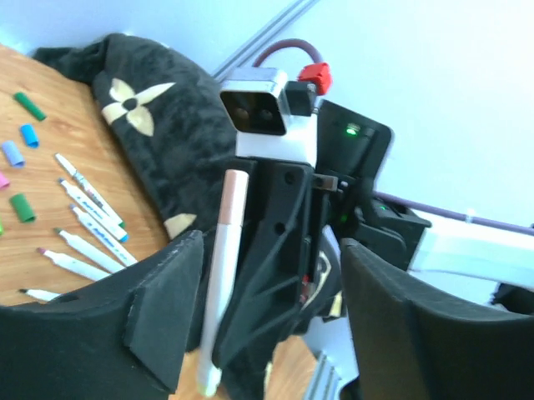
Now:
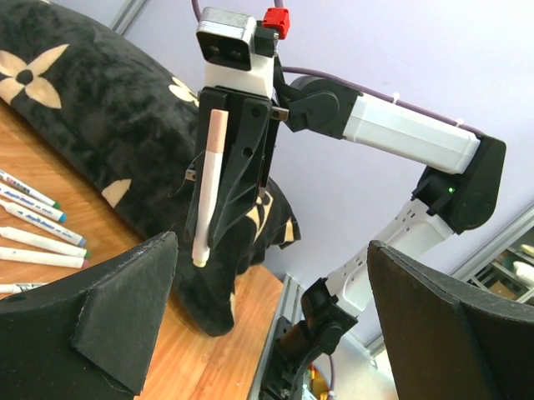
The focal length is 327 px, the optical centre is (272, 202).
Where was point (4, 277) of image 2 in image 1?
[58, 285]
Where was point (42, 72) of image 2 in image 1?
[146, 103]
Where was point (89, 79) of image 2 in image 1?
[184, 115]
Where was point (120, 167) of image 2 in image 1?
[189, 202]
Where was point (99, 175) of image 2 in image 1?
[167, 204]
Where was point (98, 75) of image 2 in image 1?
[193, 113]
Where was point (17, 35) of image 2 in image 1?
[136, 69]
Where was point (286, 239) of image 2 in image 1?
[332, 313]
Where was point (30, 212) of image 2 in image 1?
[98, 226]
